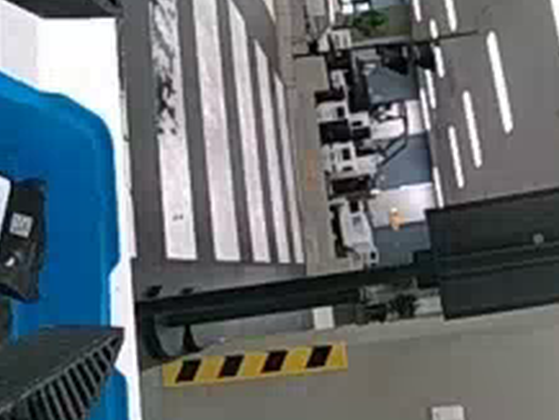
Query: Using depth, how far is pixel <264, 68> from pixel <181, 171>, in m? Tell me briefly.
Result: ~3.05 m
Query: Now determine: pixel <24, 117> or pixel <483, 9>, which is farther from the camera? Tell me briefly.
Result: Pixel <483, 9> is deeper.
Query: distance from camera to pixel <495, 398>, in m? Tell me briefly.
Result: Its depth is about 2.22 m.
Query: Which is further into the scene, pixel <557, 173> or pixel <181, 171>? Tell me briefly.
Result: Pixel <557, 173> is the more distant one.
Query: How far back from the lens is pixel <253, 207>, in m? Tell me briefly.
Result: I'd estimate 4.53 m.
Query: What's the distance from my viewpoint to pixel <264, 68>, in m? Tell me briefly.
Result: 5.80 m from the camera.
